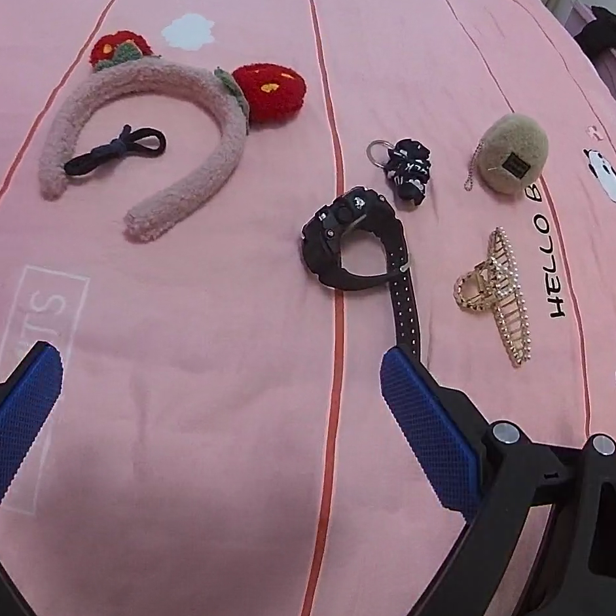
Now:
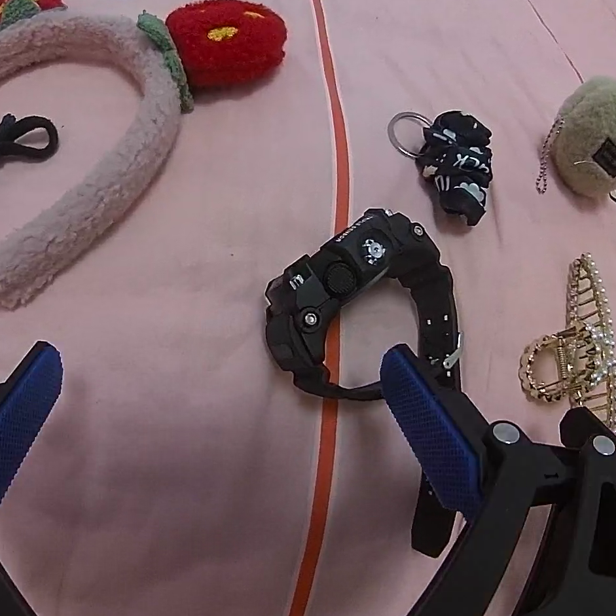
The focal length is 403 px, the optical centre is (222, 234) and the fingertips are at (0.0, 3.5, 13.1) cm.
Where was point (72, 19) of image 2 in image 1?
[168, 65]
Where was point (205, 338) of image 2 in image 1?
[268, 256]
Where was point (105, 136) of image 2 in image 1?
[198, 144]
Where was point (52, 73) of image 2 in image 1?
[146, 100]
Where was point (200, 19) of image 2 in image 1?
[256, 77]
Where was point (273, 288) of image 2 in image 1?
[307, 226]
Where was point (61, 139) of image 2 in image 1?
[167, 144]
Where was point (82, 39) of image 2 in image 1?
[174, 80]
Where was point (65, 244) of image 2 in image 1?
[189, 201]
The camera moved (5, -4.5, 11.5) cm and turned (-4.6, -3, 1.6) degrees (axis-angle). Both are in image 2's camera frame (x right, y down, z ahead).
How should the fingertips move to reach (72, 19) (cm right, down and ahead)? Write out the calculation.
In image 1: (168, 65)
Lens distortion: too large to triangulate
Estimated depth: about 18.9 cm
Right of the camera: about -8.4 cm
Down from the camera: about -11.9 cm
From the fingertips = (right, down, depth) - fingertips = (-8.4, -11.9, 18.9) - (0.0, 3.5, 13.1) = (-8.4, -15.4, 5.8) cm
Between the fingers? no
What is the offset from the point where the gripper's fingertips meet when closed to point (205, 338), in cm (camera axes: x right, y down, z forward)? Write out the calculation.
In image 1: (268, 256)
Lens distortion: small
Without the rotation = (268, 256) rotated by (4.6, 3, -1.6) degrees = (290, 222)
Disparity in y = 222 - 338 = -116 px
Pixels from centre = 222 - 234 = -12 px
Depth = (focal length * move down - pixels from centre * move ahead) / disparity = (403 * (-4.5) - (-12) * 11.5) / (-116) = (-1813.5 - (-138)) / (-116) = -1675.5 / (-116) = 14.4 cm
Right of the camera = (x - centre x) * depth / focal length = (205 - 222) * 14.4 / 403 = -0.6 cm
Down from the camera = (y - centre y) * depth / focal length = (338 - 234) * 14.4 / 403 = 3.7 cm
From the fingertips = (right, down, depth) - fingertips = (-0.6, 3.7, 14.4) - (0.0, 3.5, 13.1) = (-0.6, 0.2, 1.3) cm
Between the fingers? maybe
